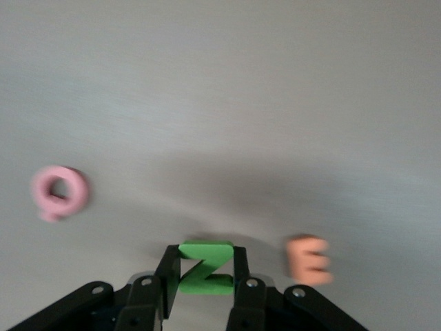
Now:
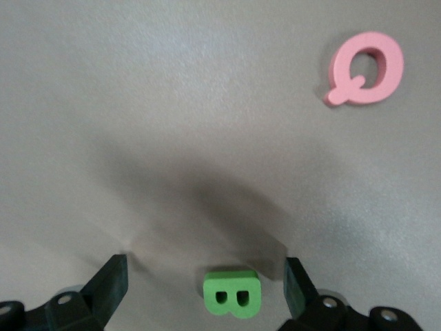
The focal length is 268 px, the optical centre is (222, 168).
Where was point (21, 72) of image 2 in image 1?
out of view
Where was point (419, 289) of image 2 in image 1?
[197, 319]
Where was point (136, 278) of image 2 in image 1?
out of view
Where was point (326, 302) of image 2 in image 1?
on the gripper
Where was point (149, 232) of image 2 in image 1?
out of view
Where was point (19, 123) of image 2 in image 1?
out of view
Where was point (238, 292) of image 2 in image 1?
out of view
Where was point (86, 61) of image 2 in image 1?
out of view
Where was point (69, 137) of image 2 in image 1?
out of view
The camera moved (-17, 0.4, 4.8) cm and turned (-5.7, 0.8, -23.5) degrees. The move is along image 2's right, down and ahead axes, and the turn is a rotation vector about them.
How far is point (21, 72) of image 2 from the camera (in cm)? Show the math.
Match in image 1: out of view, so can't triangulate
Estimated depth ~ 13.6 cm
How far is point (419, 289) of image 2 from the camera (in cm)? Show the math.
Match in image 1: (197, 319)
Lens distortion: small
Corrected for the turn = (197, 319) rotated by (5.7, -0.8, 23.5) degrees = (144, 265)
Shift in x = 144 - 419 = -275 px
Pixels from centre = 144 - 222 = -78 px
Depth = (focal length * move right - pixels from centre * move ahead) / shift = (268 * (-17) - (-78) * 4.8) / (-275) = (-4556 - (-374.4)) / (-275) = -4181.6 / (-275) = 15.2 cm
